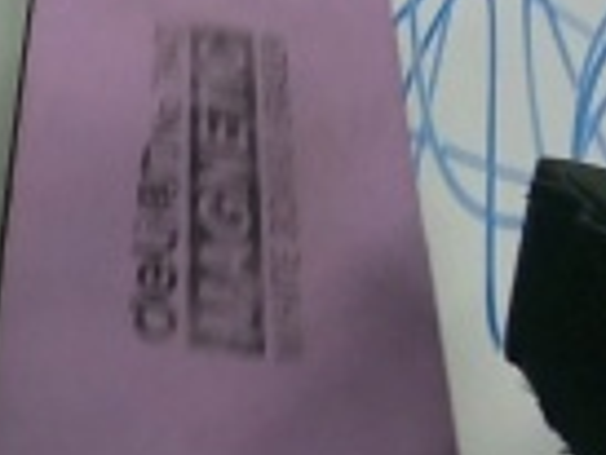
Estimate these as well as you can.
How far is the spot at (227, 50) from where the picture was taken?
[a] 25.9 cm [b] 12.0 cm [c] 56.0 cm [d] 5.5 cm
b
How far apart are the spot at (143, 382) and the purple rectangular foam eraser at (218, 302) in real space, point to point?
1.1 cm.
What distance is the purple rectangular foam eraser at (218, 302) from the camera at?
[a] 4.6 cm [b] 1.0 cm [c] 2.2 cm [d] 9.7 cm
d
